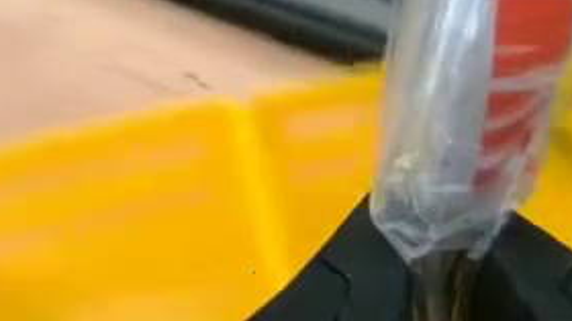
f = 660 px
Operator: The point at (176,31) closer than 200 mm to the lens?
Robot: No.
Operator: The point at (19,52) closer than 200 mm to the lens?
Robot: No.
Operator: The point at (503,299) closer than 42 mm to the lens?
Robot: No.
